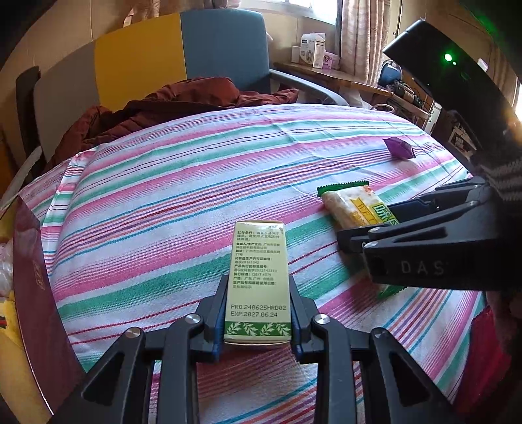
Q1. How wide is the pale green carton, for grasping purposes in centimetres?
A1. 2.9cm

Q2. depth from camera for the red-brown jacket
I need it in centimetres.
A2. 36.6cm

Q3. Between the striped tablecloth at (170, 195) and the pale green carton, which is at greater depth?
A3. The striped tablecloth

